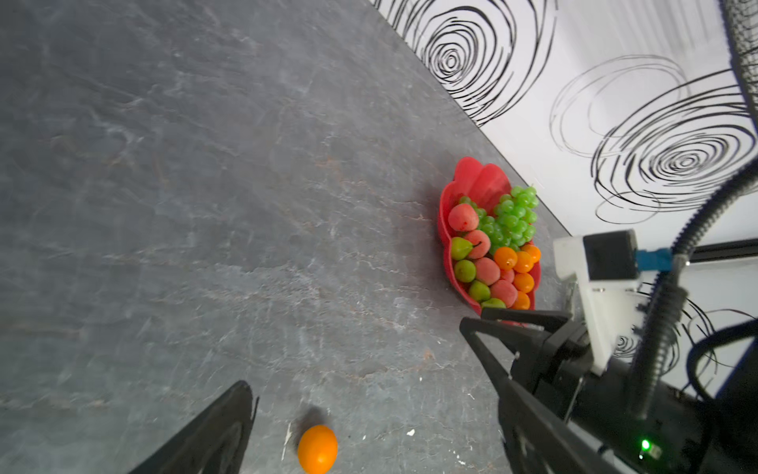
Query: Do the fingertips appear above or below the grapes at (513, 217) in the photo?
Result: Below.
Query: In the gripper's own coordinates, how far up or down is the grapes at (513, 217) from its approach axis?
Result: Down by 7.2 cm.
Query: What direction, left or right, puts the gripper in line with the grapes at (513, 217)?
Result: Right.
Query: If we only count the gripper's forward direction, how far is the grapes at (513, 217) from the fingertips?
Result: 32.4 cm.
